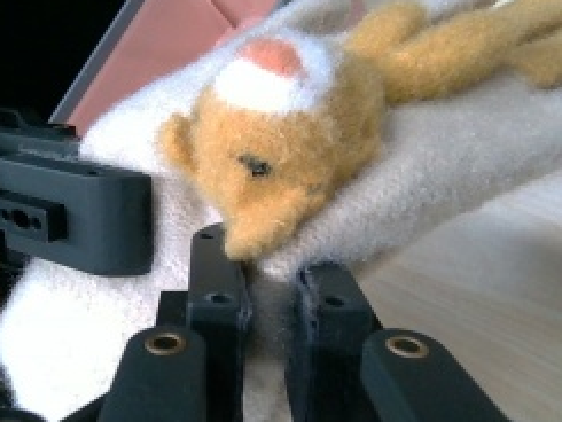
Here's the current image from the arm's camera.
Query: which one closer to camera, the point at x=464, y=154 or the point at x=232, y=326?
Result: point at x=232, y=326
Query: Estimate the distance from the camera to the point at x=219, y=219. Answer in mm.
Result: 101
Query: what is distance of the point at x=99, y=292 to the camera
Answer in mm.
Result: 128
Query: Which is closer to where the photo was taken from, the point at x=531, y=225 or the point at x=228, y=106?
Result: point at x=228, y=106
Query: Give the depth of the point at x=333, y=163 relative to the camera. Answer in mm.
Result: 92
